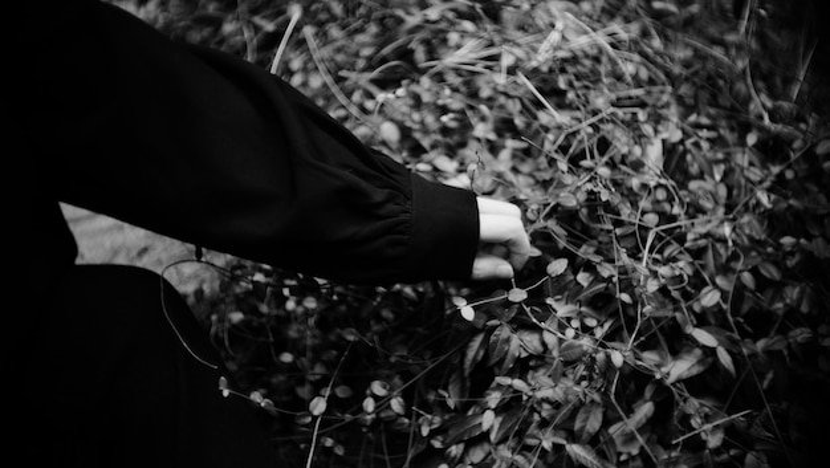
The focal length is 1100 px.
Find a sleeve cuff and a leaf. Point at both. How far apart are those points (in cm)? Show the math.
Sleeve cuff: pixel (442, 231), depth ≈ 105.4 cm
Leaf: pixel (687, 365), depth ≈ 116.6 cm
Difference across the image ≈ 29.9 cm
Depth difference = 116.6 - 105.4 = 11.2 cm
Distance = sqrt(difference across the image^2 + depth difference^2) = sqrt(29.9^2 + 11.2^2) = 31.9 cm
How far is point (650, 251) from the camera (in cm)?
124.0
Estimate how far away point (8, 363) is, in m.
1.007
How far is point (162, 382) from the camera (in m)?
1.058
